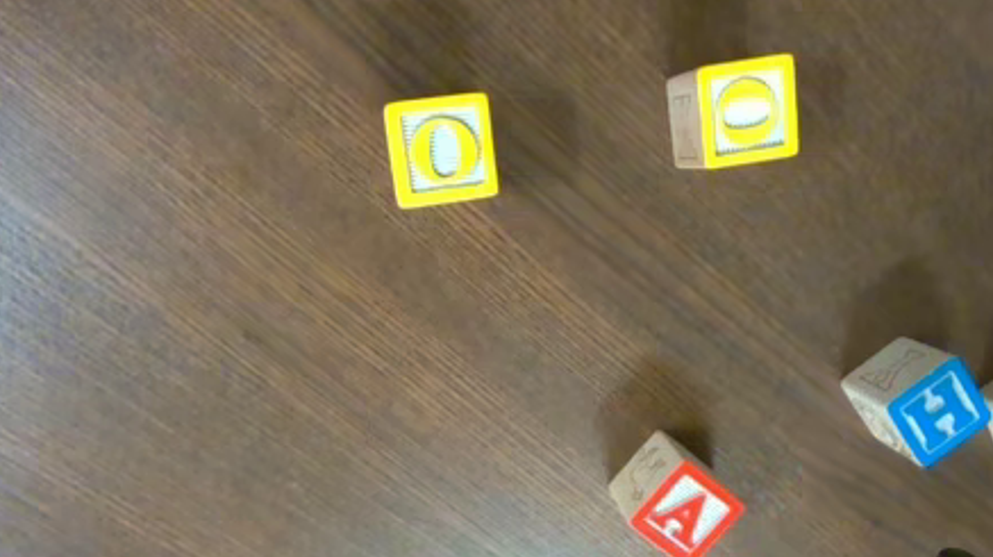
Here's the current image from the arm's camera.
**Question:** If this photo were mirrored horizontally, which would appear on the right, the block seen at (730, 98) or the cube seen at (912, 392)?
**Answer:** the block

**Question:** Numbering them 1 and 2 from the left in this photo, which gets number 1, the block seen at (730, 98) or the cube seen at (912, 392)?
**Answer:** the block

**Question:** Sorting by position in the frame with the highest in the image listed first, which of the block seen at (730, 98) or the cube seen at (912, 392) comes first?
**Answer:** the block

